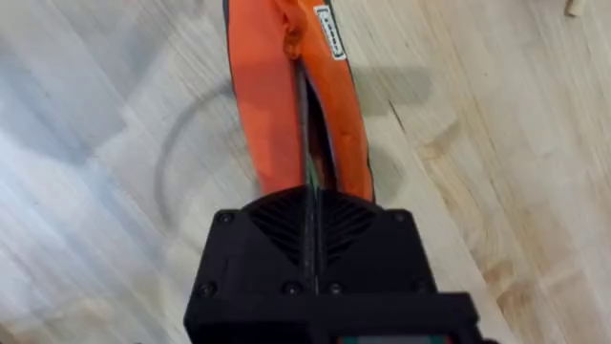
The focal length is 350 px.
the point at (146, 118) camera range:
28 cm.
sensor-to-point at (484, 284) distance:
35 cm.
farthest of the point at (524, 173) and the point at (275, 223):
The point at (524, 173).
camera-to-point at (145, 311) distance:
32 cm.
